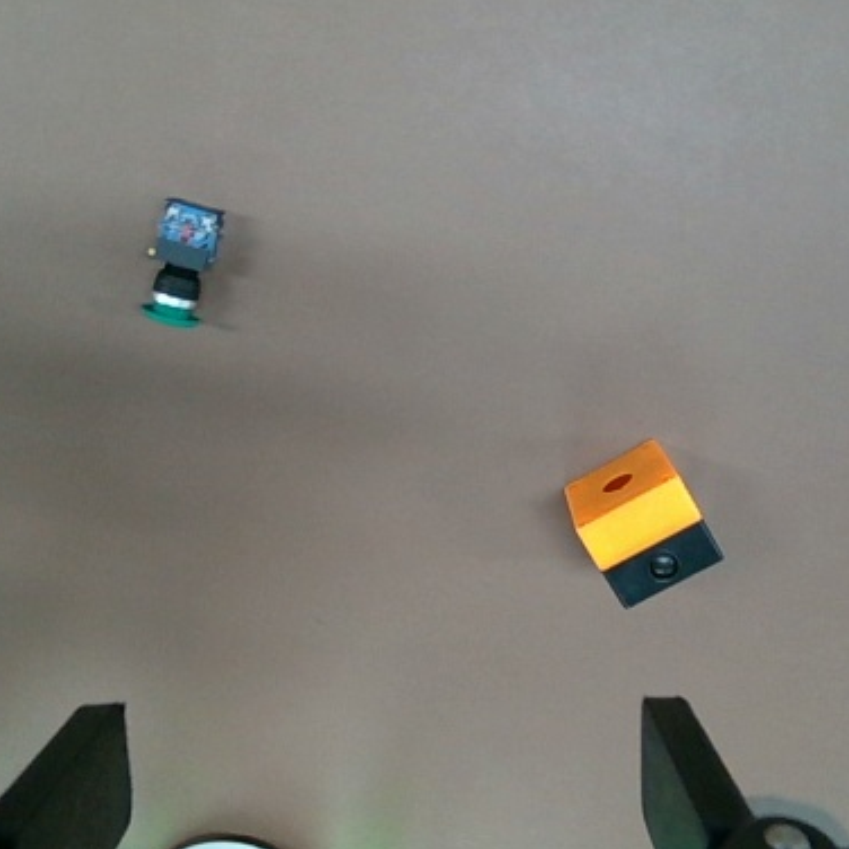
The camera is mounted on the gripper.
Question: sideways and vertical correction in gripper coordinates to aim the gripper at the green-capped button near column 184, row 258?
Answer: 14.8 cm to the left / 10.1 cm up

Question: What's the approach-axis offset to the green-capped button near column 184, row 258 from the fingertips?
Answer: 40.1 cm

